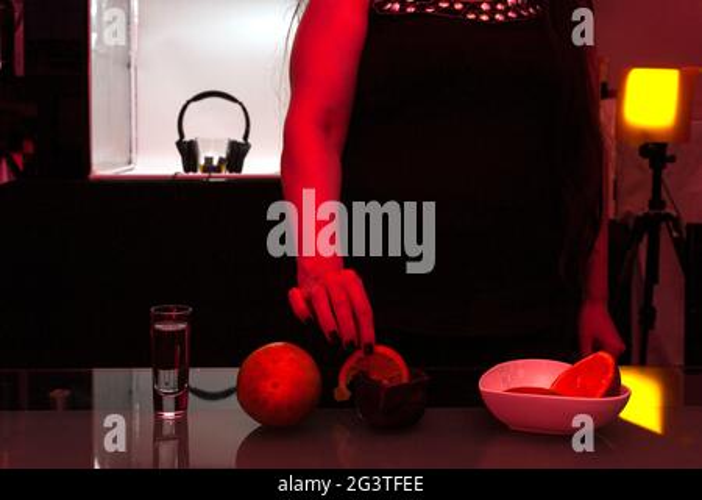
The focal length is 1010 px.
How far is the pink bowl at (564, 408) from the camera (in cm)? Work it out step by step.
Endpoints: (477, 385), (629, 399)
Real size ≈ 13.8 cm
Size in the image = √((629 − 477)² + (399 − 385)²) = 153 px
Distance from the camera = focal length × real size / size in the image = 1010 × 13.8 / 153 = 91.1 cm
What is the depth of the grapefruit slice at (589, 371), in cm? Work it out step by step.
Endpoints: (550, 389), (616, 361)
Real size ≈ 6.8 cm
Size in the image = √((616 − 550)² + (389 − 361)²) = 72 px
Distance from the camera = focal length × real size / size in the image = 1010 × 6.8 / 72 = 95.4 cm
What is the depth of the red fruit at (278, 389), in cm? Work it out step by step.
Endpoints: (236, 384), (321, 384)
Real size ≈ 8.0 cm
Size in the image = 321 − 236 = 85 px
Distance from the camera = focal length × real size / size in the image = 1010 × 8.0 / 85 = 95.1 cm
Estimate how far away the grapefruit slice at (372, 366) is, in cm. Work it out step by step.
Endpoints: (333, 395), (410, 372)
Real size ≈ 8.1 cm
Size in the image = √((410 − 333)² + (395 − 372)²) = 80 px
Distance from the camera = focal length × real size / size in the image = 1010 × 8.1 / 80 = 102.3 cm
